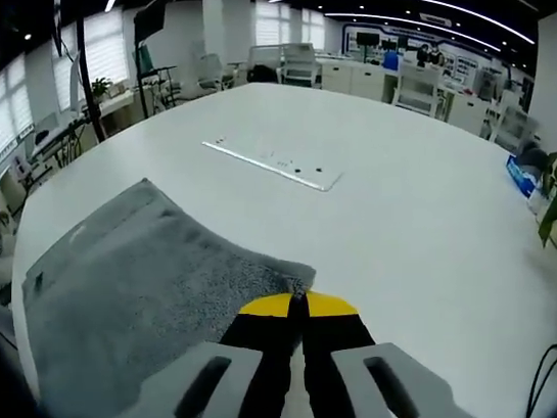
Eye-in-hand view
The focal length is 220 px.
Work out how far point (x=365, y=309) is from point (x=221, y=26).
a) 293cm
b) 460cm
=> b)
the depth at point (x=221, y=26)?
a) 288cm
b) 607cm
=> a)
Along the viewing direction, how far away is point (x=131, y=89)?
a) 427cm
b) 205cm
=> b)
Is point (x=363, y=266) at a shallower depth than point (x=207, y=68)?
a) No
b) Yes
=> b)
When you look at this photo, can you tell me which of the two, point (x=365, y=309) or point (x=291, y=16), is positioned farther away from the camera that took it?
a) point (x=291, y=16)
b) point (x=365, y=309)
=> a)
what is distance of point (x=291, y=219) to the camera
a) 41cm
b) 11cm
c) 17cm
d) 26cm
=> d)
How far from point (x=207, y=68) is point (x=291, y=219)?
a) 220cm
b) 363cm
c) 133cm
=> b)
